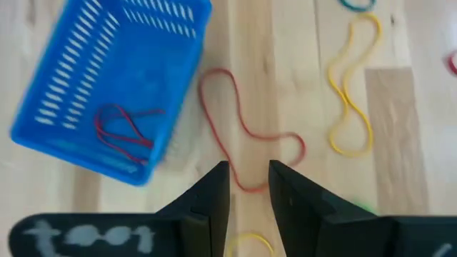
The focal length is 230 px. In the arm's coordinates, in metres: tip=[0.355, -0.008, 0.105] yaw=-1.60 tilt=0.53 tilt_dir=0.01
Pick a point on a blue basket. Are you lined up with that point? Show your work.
Blue basket: pixel (121, 58)
Spot straight below the gripper: (244, 171)
Gap right in the picture: about -0.123 m
Gap up in the picture: about 0.114 m
Picture right, in the arm's axes = (cos(yaw), sin(yaw)) = (cos(-1.60), sin(-1.60)) = (-0.029, -1.000)
Picture up, in the arm's axes = (-sin(yaw), cos(yaw)) = (1.000, -0.029)
Move = gap right * picture right + gap up * picture up = -0.123 * (-0.029, -1.000) + 0.114 * (1.000, -0.029) = (0.118, 0.120) m
New position = tip + move = (0.355, -0.008) + (0.118, 0.120) = (0.473, 0.112) m
Distance to move = sqrt(0.118^2 + 0.120^2) = 0.168 m
Lined up (within 0.02 m)? 0.168 >= 0.02, so no
